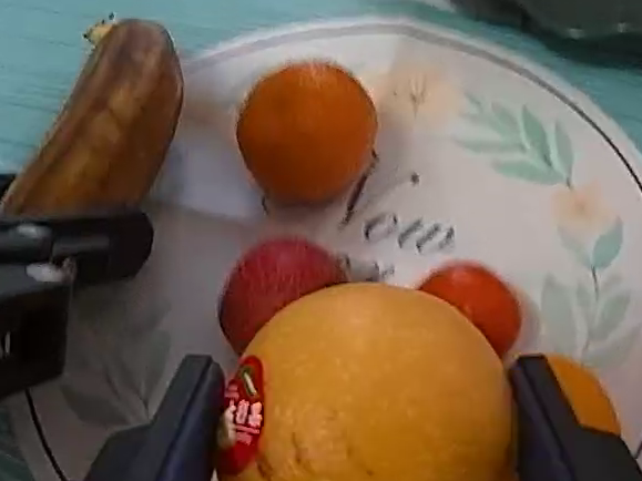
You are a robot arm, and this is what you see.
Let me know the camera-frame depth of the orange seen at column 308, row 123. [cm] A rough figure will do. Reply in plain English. The camera sees the orange seen at column 308, row 123 at a depth of 18 cm.
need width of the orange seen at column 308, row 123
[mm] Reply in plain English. The real-world width of the orange seen at column 308, row 123 is close to 39 mm.
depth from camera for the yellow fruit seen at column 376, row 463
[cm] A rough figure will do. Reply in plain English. From the lens, the yellow fruit seen at column 376, row 463 is about 10 cm away.
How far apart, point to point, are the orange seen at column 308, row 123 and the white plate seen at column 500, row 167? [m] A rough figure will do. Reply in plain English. The 3D distance between the orange seen at column 308, row 123 and the white plate seen at column 500, row 167 comes to 0.06 m.
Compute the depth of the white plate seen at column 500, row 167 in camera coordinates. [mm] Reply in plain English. From the viewpoint of this photo, the white plate seen at column 500, row 167 is 207 mm away.
